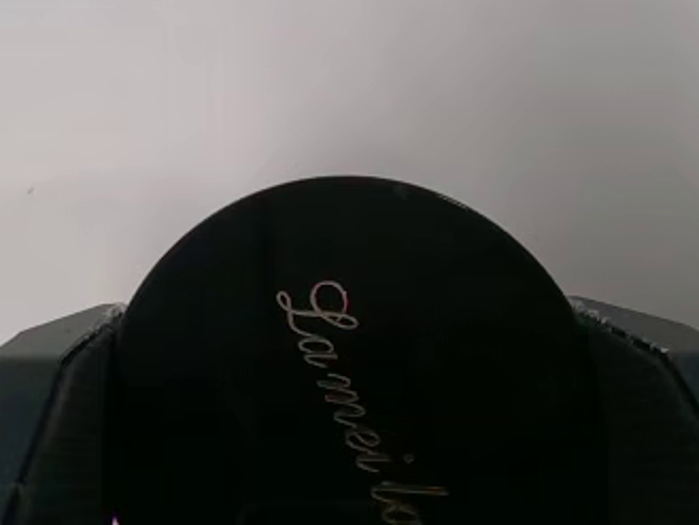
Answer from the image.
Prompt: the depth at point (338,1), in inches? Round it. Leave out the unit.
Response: 6

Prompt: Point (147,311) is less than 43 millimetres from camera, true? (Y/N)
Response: N

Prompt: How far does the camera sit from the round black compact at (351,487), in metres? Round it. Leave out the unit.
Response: 0.08

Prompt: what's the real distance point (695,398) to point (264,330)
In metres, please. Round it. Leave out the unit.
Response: 0.04

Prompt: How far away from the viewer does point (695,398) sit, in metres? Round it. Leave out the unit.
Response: 0.07

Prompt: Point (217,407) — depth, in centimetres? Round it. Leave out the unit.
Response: 8

